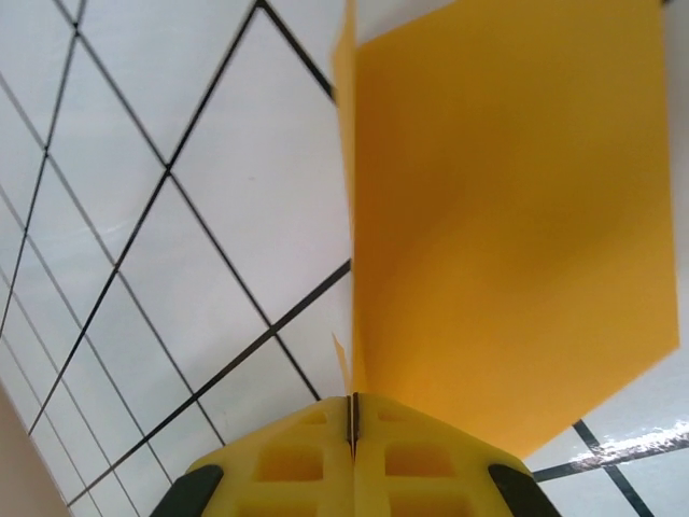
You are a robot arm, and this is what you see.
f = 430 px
Estimate the camera's range to the surface at x=135, y=227.
a) 0.126 m
b) 0.031 m
c) 0.254 m
d) 0.063 m
-> c
From the camera, how far is the surface at x=601, y=234?
a) 0.115 m
b) 0.189 m
c) 0.070 m
d) 0.043 m
-> a
Which has the lower depth value, the surface at x=224, y=229 or the surface at x=665, y=215?
a) the surface at x=224, y=229
b) the surface at x=665, y=215
-> b
Estimate depth: the surface at x=337, y=437.
a) 0.043 m
b) 0.026 m
c) 0.071 m
d) 0.116 m
-> c
Give me the depth of the surface at x=364, y=292.
a) 0.922 m
b) 0.516 m
c) 0.162 m
d) 0.289 m
-> c
Estimate depth: the surface at x=191, y=277.
a) 0.234 m
b) 0.427 m
c) 1.423 m
d) 0.780 m
-> a
How far does the surface at x=364, y=292 sit from the surface at x=601, y=234?
a) 0.119 m
b) 0.080 m
-> b
